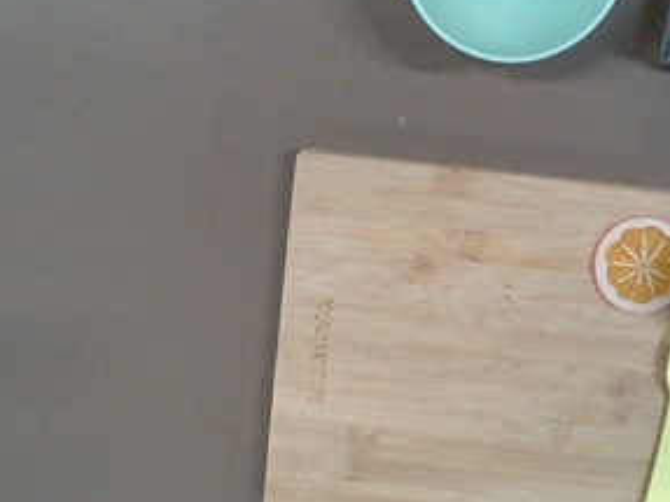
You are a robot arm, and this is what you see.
range to pixel (335, 253) ... 54.3 centimetres
distance from camera to pixel (180, 258) ... 56.4 centimetres
pixel (472, 40) observed depth ... 48.8 centimetres
